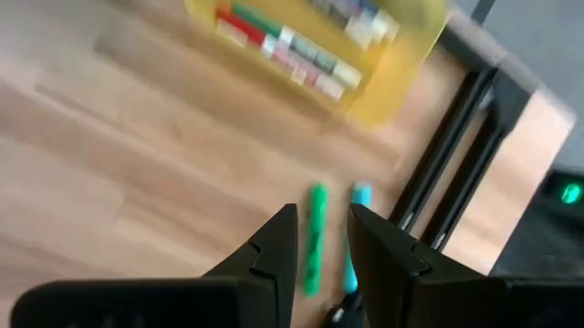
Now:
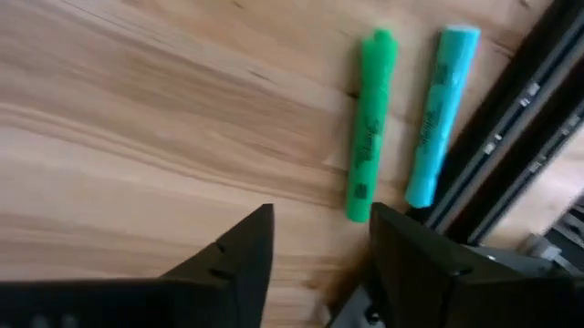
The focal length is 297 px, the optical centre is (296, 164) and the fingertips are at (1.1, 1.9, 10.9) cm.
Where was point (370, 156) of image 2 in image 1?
[315, 251]
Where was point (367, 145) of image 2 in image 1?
[312, 243]
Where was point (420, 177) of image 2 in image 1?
[349, 269]
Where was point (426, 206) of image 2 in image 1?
[354, 288]
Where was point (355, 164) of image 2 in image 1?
[306, 257]
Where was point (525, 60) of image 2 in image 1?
[403, 200]
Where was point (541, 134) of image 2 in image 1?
[425, 243]
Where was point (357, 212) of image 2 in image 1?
[309, 289]
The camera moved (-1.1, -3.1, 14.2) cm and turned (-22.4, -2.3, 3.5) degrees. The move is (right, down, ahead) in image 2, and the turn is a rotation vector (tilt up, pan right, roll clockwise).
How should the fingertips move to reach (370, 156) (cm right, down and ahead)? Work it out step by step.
Match in image 1: (315, 251)
Lens distortion: small
Corrected for the turn = (315, 251) rotated by (22.4, 2.3, -3.5) degrees = (328, 131)
Disparity in x = 328 − 370 = -42 px
Pixels from centre = 328 − 296 = 32 px
Depth = (focal length × move right − pixels from centre × move ahead) / disparity = (297 × (-1.1) − 32 × 14.2) / (-42) = (-326.7 − 454.4) / (-42) = -781.1 / (-42) = 18.6 cm
Right of the camera = (x − centre x) × depth / focal length = (370 − 296) × 18.6 / 297 = 4.6 cm
Down from the camera = (y − centre y) × depth / focal length = (156 − 164) × 18.6 / 297 = -0.5 cm
From the fingertips = (right, down, depth) − fingertips = (4.6, -0.5, 18.6) − (1.1, 1.9, 10.9) = (3.5, -2.4, 7.7) cm
Between the fingers? no
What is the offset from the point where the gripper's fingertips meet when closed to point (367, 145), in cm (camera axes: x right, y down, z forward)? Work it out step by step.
Match in image 1: (312, 243)
Lens distortion: small
Corrected for the turn = (312, 243) rotated by (22.4, 2.3, -3.5) degrees = (325, 124)
Disparity in x = 325 − 367 = -42 px
Pixels from centre = 325 − 296 = 29 px
Depth = (focal length × move right − pixels from centre × move ahead) / disparity = (297 × (-1.1) − 29 × 14.2) / (-42) = (-326.7 − 411.8) / (-42) = -738.5 / (-42) = 17.6 cm
Right of the camera = (x − centre x) × depth / focal length = (367 − 296) × 17.6 / 297 = 4.2 cm
Down from the camera = (y − centre y) × depth / focal length = (145 − 164) × 17.6 / 297 = -1.1 cm
From the fingertips = (right, down, depth) − fingertips = (4.2, -1.1, 17.6) − (1.1, 1.9, 10.9) = (3.1, -3.0, 6.7) cm
Between the fingers? no
